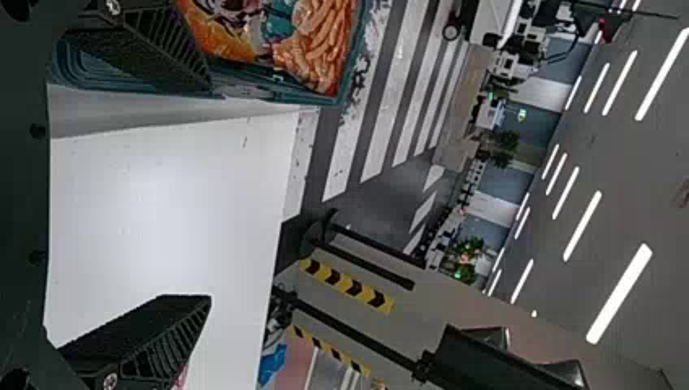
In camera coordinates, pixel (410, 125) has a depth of 4.3 meters.
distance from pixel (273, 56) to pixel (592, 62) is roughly 13.8 meters
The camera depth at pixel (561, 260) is 6.0 meters.
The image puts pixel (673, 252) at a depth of 3.0 meters.
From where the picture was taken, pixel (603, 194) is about 5.3 meters away.
